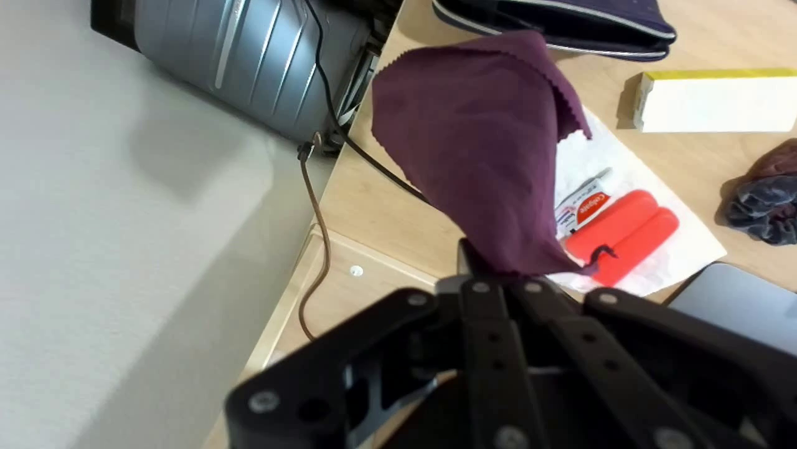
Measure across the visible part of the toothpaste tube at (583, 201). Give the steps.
Real span: about 3.6 cm
Endpoints: (575, 192), (595, 216)
Span in pixels = sqrt((595 - 575)^2 + (216 - 192)^2) = 31 px
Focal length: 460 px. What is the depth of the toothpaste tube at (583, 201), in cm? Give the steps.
Distance = focal length * real span / span in pixels = 460 * 3.6 / 31 = 53.4 cm
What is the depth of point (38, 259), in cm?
71.2
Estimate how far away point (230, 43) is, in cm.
102.8
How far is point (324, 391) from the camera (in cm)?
8.9
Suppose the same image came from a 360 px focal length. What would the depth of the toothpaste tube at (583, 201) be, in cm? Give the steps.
Distance = focal length * real span / span in pixels = 360 * 3.6 / 31 = 41.8 cm
